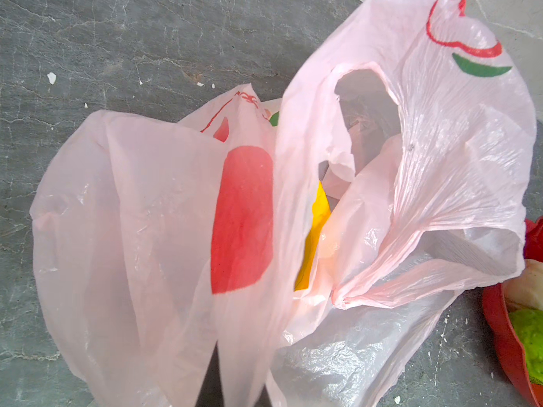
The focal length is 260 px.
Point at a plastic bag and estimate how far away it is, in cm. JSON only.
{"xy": [416, 239], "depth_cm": 13.9}
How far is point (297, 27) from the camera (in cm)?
34.7
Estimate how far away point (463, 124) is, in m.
0.137
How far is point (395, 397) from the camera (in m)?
0.259
